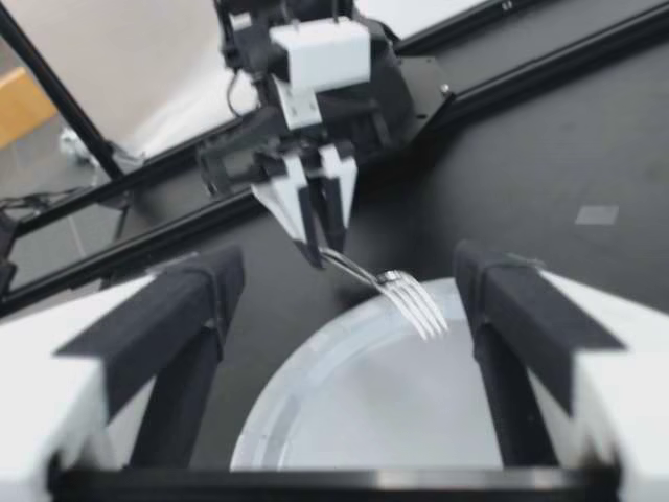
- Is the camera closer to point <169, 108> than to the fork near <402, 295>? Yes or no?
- no
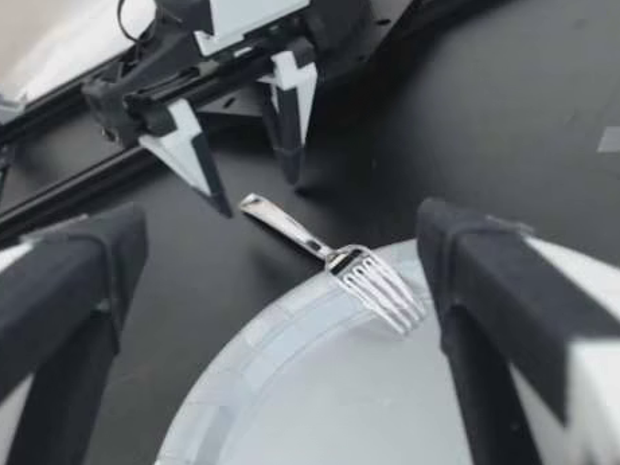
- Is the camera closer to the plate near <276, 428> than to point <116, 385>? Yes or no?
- yes
